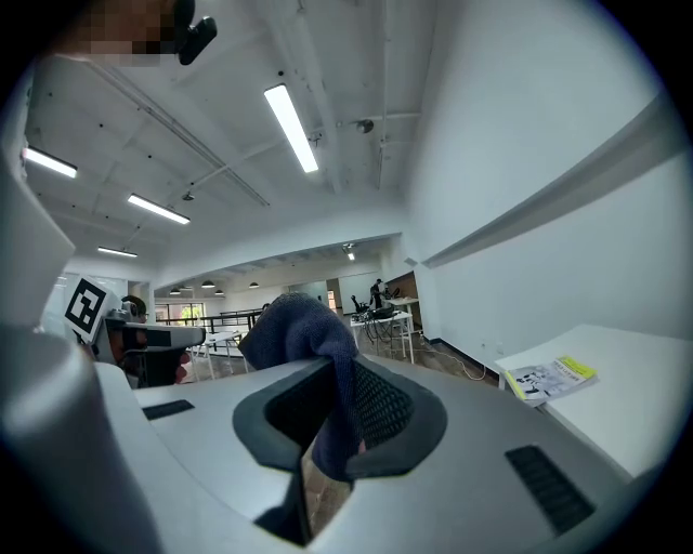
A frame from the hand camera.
point-to-point distance point (357, 157)–point (233, 247) (m):
3.4
range point (217, 253) to point (249, 242) (m):
1.1
closer to camera (point (357, 157) vs point (365, 174)):
point (357, 157)
estimated depth of point (233, 247) (m):
3.5
depth reading for point (217, 253) (m):
3.5
